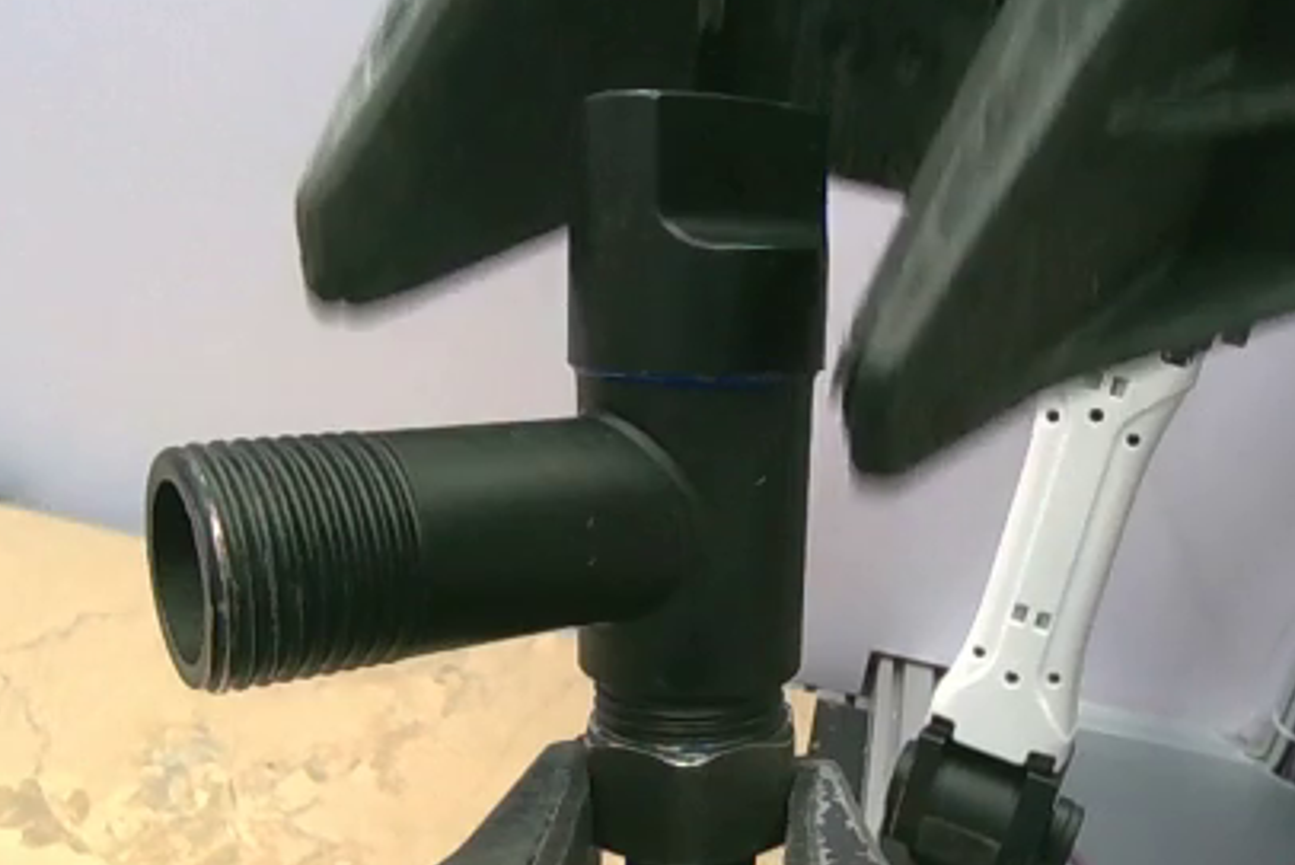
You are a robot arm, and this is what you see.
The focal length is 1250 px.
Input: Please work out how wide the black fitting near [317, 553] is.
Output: Roughly 1.9 cm
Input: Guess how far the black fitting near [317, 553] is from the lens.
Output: Roughly 9.6 cm
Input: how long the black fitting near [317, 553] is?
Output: Roughly 4.5 cm
